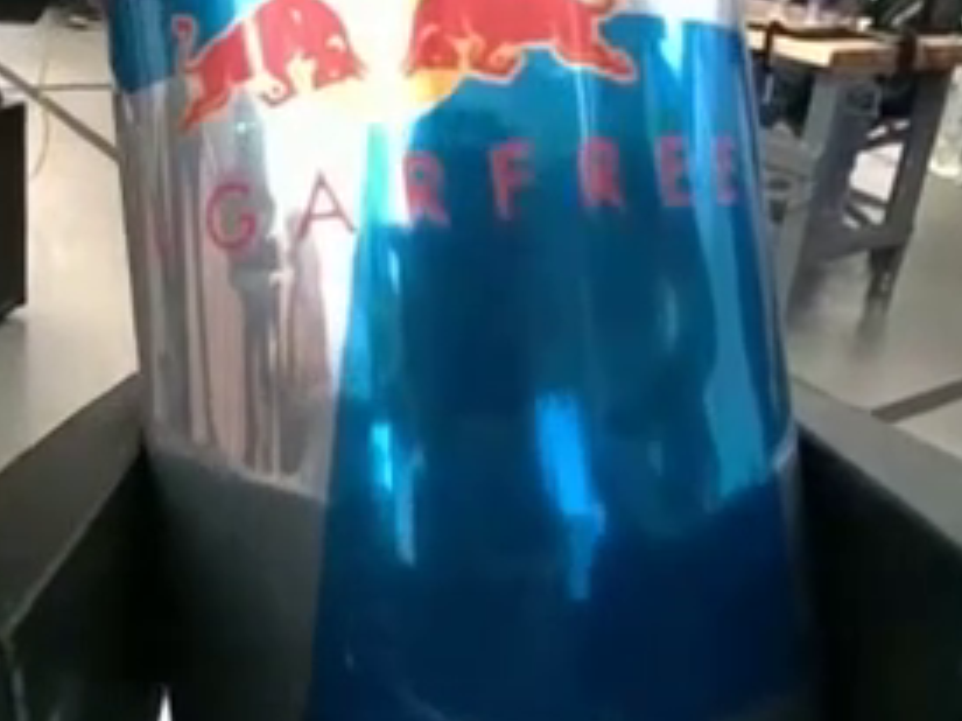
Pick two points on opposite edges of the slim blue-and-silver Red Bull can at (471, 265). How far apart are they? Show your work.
True span: about 4.7 cm
Edges: (137, 303), (763, 232)
Span in the image = sqrt((763 - 137)^2 + (303 - 232)^2) = 630 px
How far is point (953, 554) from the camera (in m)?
0.07
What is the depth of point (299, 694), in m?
0.08
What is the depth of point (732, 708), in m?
0.08
